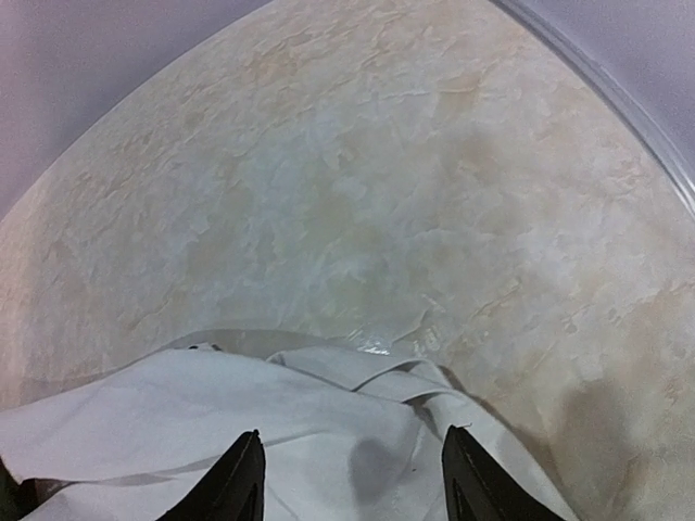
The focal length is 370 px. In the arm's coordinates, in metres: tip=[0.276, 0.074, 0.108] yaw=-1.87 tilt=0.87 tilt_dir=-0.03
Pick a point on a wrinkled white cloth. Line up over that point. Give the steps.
Wrinkled white cloth: at (353, 423)
Going straight down, the gripper lands at: (407, 428)
Offset right in the picture ≈ -0.026 m
Offset up in the picture ≈ 0.003 m
Picture right, in the arm's axes = (cos(yaw), sin(yaw)) = (cos(-1.87), sin(-1.87)) = (-0.295, -0.956)
Picture up, in the arm's axes = (-sin(yaw), cos(yaw)) = (0.956, -0.295)
Move = offset right × picture right + offset up × picture up = -0.026 × (-0.295, -0.956) + 0.003 × (0.956, -0.295) = (0.011, 0.024) m
New position = tip + move = (0.276, 0.074) + (0.011, 0.024) = (0.287, 0.098) m
Distance to move = √(0.011² + 0.024²) = 0.026 m
Lined up to begin with (within 0.02 m)? 0.026 ≥ 0.02, so no
